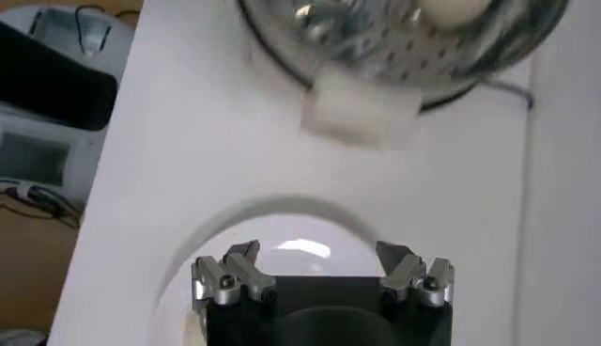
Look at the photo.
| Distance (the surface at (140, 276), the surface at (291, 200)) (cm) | 21 |
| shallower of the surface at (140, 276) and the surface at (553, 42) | surface at (140, 276) |
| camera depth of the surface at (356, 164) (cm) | 43 |
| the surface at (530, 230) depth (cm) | 45 |
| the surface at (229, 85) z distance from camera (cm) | 42 |
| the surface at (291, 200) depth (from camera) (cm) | 42 |
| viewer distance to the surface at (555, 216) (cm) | 41 |
